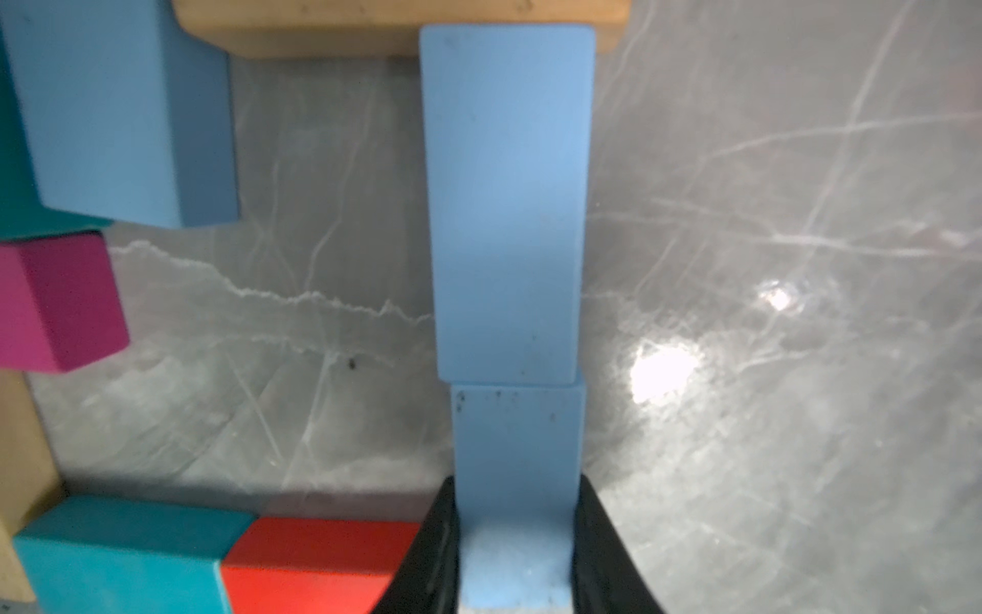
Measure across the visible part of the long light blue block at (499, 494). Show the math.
Physical size ≈ 2.8 cm
Endpoints: (456, 497), (578, 491)
Apparent size = √((578 - 456)² + (497 - 491)²) = 122 px
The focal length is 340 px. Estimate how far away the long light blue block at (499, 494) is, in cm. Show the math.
Distance from the camera = focal length × physical size / apparent size = 340 × 2.8 / 122 = 7.8 cm
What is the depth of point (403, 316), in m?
0.084
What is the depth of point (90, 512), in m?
0.098
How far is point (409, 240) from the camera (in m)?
0.079
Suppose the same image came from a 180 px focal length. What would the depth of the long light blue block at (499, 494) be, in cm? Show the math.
Distance from the camera = focal length × physical size / apparent size = 180 × 2.8 / 122 = 4.1 cm
